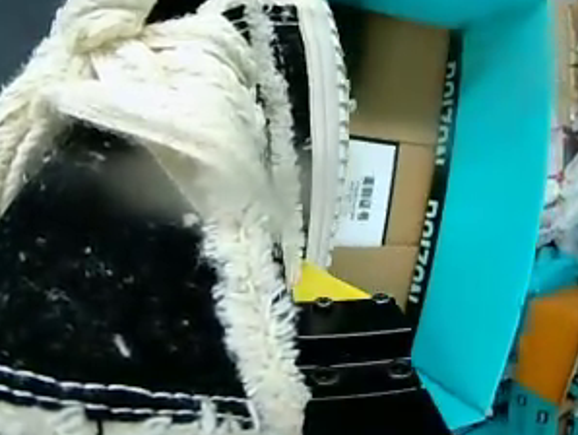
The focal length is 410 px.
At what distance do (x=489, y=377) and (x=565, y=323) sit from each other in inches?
40.68

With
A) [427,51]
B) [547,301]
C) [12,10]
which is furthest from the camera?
[547,301]

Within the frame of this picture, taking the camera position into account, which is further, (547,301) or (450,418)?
(547,301)

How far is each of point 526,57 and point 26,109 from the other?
38.0 cm

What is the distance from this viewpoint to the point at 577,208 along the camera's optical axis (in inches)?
48.28

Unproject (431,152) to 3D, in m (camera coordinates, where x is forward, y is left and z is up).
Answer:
(0.430, -0.158, 0.066)

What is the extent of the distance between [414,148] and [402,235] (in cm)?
9.6

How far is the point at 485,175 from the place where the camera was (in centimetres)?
35.9

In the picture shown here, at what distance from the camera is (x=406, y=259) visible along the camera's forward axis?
1.449ft

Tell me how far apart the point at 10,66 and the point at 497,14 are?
488mm

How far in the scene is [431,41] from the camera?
0.404 m

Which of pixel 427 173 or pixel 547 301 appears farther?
pixel 547 301

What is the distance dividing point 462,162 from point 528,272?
13.8 centimetres

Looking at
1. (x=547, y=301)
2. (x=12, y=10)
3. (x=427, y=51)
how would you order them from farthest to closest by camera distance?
(x=547, y=301) > (x=427, y=51) > (x=12, y=10)

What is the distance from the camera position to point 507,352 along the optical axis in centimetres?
31.4

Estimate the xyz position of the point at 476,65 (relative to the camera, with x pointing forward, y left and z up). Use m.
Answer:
(0.373, -0.198, 0.148)

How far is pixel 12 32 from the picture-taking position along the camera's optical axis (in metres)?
0.311

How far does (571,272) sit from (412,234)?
124.7cm

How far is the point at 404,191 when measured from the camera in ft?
1.418

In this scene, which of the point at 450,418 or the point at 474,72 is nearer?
the point at 450,418

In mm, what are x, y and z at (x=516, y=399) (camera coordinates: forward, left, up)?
(1270, -835, -741)

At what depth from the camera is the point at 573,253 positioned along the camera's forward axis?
50.66 inches

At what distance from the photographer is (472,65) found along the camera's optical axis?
379mm
